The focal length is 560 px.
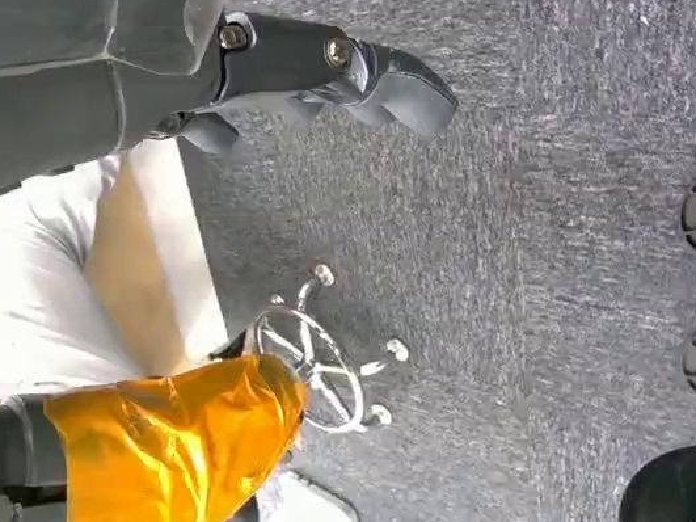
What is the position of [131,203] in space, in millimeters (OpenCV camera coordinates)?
(-569, -150, 1432)

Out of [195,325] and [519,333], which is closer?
[519,333]

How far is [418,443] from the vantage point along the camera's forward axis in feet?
4.375

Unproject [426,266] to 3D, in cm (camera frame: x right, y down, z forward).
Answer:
(14.3, 1.1, 105.6)

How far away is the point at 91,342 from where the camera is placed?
3.327 feet

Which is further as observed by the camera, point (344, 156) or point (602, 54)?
point (344, 156)

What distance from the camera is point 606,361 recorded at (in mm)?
894

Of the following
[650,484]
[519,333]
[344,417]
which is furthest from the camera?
[344,417]

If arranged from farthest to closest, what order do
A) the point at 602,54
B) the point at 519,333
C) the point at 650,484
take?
1. the point at 519,333
2. the point at 602,54
3. the point at 650,484

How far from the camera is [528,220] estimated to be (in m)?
0.872

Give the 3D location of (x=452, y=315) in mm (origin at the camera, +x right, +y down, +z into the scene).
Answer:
(193, 102, 1068)

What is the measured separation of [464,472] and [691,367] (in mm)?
616

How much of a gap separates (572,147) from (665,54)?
154 mm

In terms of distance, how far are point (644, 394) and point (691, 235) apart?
0.284 meters

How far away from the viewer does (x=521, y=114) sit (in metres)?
0.801

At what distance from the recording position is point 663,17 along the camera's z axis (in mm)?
642

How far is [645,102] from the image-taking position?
2.275 ft

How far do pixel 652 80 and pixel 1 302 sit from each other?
1089 millimetres

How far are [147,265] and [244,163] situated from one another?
0.448 metres

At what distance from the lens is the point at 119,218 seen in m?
1.415

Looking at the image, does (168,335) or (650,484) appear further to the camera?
(168,335)

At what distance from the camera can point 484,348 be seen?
1054mm

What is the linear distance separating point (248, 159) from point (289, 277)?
0.304 meters
